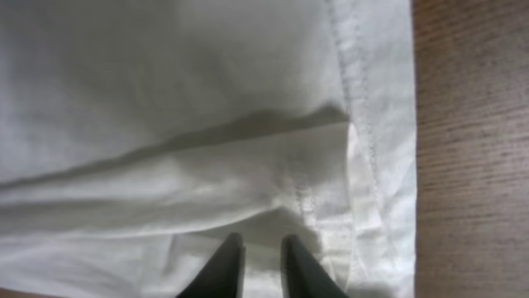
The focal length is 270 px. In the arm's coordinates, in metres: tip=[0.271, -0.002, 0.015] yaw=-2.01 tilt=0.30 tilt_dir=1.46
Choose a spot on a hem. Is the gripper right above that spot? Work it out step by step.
Hem: at (306, 190)
Going straight down, the gripper lands at: (279, 199)
Offset right in the picture ≈ 0.011 m
Offset up in the picture ≈ 0.007 m
Picture right, in the arm's axes = (cos(yaw), sin(yaw)) = (cos(-2.01), sin(-2.01)) = (-0.425, -0.905)
Picture up, in the arm's axes = (-sin(yaw), cos(yaw)) = (0.905, -0.425)
Move = offset right × picture right + offset up × picture up = 0.011 × (-0.425, -0.905) + 0.007 × (0.905, -0.425) = (0.002, -0.013) m
New position = tip + move = (0.271, -0.002) + (0.002, -0.013) = (0.273, -0.015) m
Length of the move = √(0.002² + (-0.013)²) = 0.013 m
Lined up (within 0.02 m)? 0.013 < 0.02, so yes
